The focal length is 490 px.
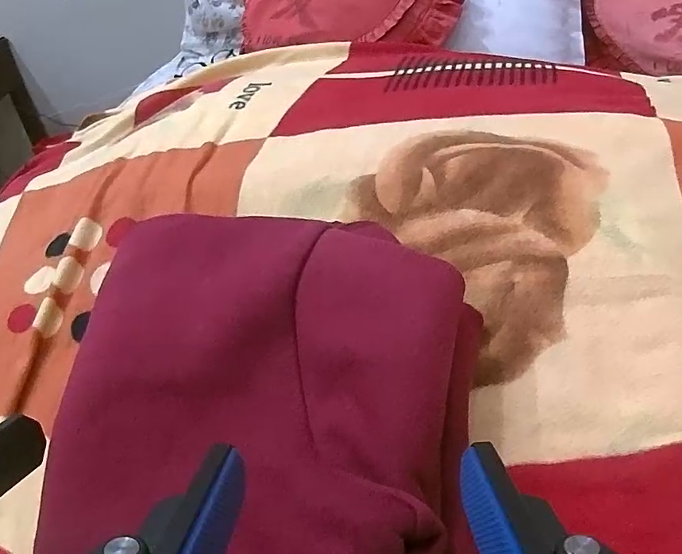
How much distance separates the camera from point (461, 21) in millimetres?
656

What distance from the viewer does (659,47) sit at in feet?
1.983

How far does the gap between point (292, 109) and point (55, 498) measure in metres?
0.359

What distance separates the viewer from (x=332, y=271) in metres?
0.222

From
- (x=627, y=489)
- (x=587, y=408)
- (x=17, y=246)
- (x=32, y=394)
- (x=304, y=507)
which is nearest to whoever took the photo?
(x=304, y=507)

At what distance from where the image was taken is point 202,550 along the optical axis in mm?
76

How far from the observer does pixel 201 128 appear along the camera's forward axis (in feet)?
1.403

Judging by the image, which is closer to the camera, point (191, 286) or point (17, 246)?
point (191, 286)

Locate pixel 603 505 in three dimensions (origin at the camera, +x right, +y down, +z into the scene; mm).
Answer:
(117, 99, 177)

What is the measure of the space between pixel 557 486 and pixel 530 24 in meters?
0.709

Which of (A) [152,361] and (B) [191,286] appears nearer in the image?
(A) [152,361]

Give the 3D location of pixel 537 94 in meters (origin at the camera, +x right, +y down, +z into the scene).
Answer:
(0.162, -0.156, 0.366)

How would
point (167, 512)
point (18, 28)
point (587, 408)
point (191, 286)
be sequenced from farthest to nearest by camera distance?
point (18, 28)
point (191, 286)
point (587, 408)
point (167, 512)

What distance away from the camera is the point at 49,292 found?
1.150 feet

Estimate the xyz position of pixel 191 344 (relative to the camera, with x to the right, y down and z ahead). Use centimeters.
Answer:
(-6.8, 3.0, 21.2)

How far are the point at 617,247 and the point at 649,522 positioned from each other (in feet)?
0.497

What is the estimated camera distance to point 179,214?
283mm

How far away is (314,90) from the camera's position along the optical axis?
44.6cm

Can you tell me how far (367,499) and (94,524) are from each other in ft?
0.370

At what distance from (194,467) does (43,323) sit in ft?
0.768

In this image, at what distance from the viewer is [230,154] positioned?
15.17 inches

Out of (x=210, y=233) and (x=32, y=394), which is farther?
(x=32, y=394)

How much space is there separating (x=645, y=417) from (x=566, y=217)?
122 mm
